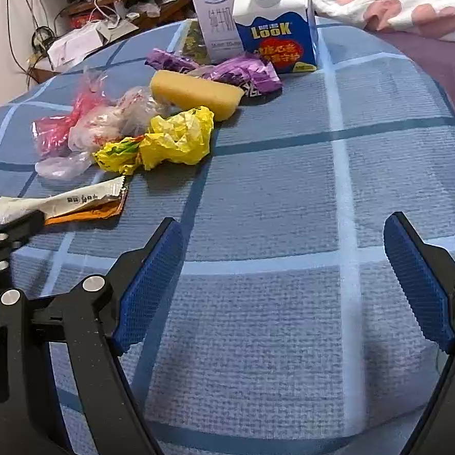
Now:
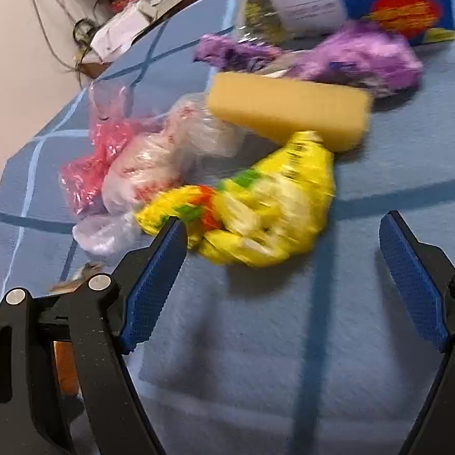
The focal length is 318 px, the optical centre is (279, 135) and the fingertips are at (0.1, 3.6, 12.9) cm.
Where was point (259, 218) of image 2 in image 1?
[175, 131]
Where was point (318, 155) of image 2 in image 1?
[208, 112]
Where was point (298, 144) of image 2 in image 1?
[198, 107]
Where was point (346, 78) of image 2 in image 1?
[233, 83]
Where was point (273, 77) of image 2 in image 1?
[191, 76]
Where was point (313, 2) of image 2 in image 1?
[228, 40]
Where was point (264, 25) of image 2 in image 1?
[195, 52]
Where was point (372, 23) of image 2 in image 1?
[257, 54]
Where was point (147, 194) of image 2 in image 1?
[101, 141]
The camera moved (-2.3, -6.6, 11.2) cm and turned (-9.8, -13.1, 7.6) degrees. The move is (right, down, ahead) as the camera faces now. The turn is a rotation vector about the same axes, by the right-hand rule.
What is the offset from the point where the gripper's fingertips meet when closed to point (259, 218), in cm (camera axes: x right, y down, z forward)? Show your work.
In image 1: (175, 131)
Lens distortion: small
With the camera's turn undone = (175, 131) rotated by (9.8, 13.1, -7.6) degrees = (247, 86)
Disparity in y = 86 − 218 = -132 px
Pixels from centre = 86 − 135 = -49 px
Depth = (focal length × move down − pixels from centre × move ahead) ÷ disparity = (318 × (-6.6) − (-49) × 11.2) ÷ (-132) = (-2098.8 − (-548.8)) ÷ (-132) = -1550 ÷ (-132) = 11.7 cm
Right of the camera = (x − centre x) × depth ÷ focal length = (259 − 279) × 11.7 ÷ 318 = -0.7 cm
Down from the camera = (y − centre y) × depth ÷ focal length = (218 − 135) × 11.7 ÷ 318 = 3.1 cm
From the fingertips = (right, down, depth) − fingertips = (-0.7, 3.1, 11.7) − (0.1, 3.6, 12.9) = (-0.8, -0.5, -1.2) cm
Between the fingers? yes
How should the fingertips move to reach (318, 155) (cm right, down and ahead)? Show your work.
In image 1: (208, 112)
Lens distortion: small
With the camera's turn undone = (208, 112) rotated by (9.8, 13.1, -7.6) degrees = (275, 62)
Disparity in y = 62 − 155 = -93 px
Pixels from centre = 62 − 135 = -73 px
Depth = (focal length × move down − pixels from centre × move ahead) ÷ disparity = (318 × (-6.6) − (-73) × 11.2) ÷ (-93) = (-2098.8 − (-817.6)) ÷ (-93) = -1281.2 ÷ (-93) = 13.8 cm
Right of the camera = (x − centre x) × depth ÷ focal length = (318 − 279) × 13.8 ÷ 318 = 1.7 cm
Down from the camera = (y − centre y) × depth ÷ focal length = (155 − 135) × 13.8 ÷ 318 = 0.9 cm
From the fingertips = (right, down, depth) − fingertips = (1.7, 0.9, 13.8) − (0.1, 3.6, 12.9) = (1.6, -2.7, 0.9) cm
Between the fingers? no
